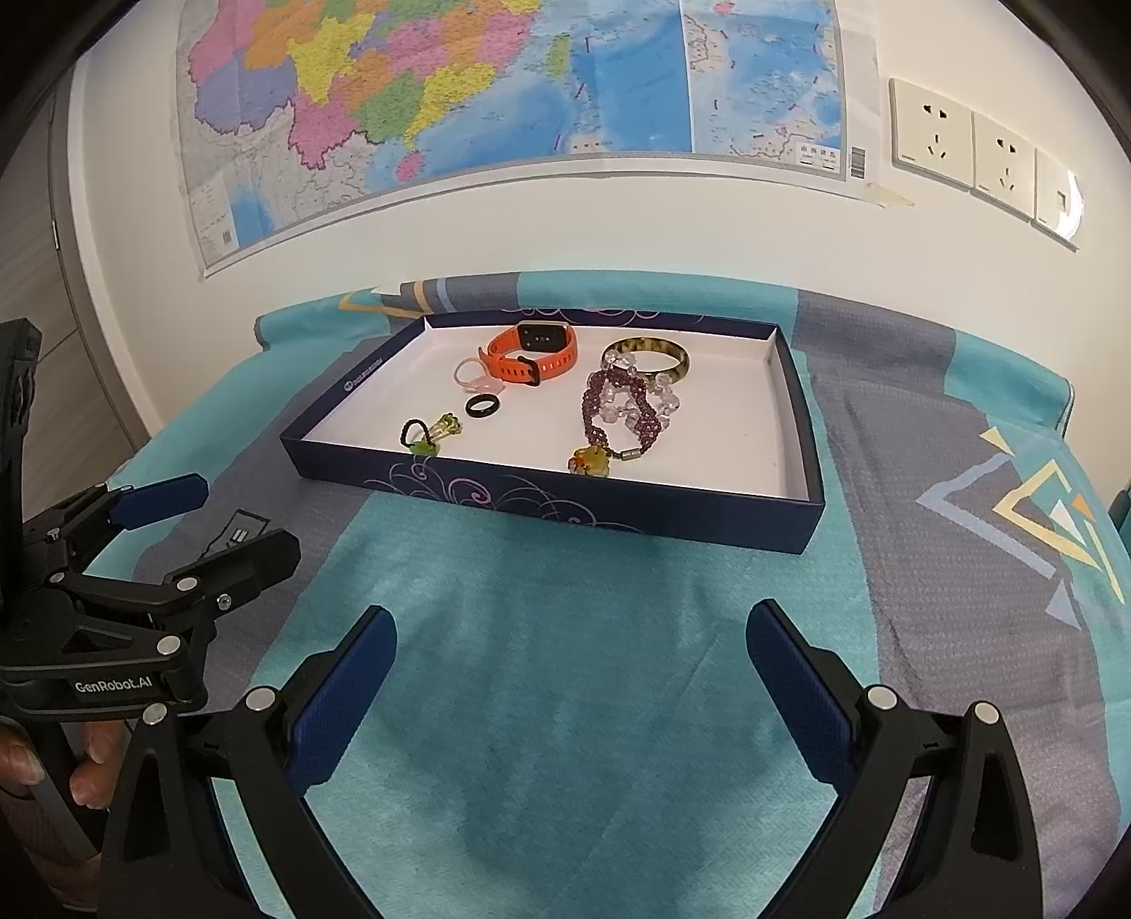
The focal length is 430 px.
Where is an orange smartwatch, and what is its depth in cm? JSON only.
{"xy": [551, 339], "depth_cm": 31.4}
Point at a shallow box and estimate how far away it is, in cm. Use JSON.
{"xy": [732, 473], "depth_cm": 20.9}
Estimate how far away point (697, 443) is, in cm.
22.9
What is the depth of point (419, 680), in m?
0.145
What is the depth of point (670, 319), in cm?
29.5
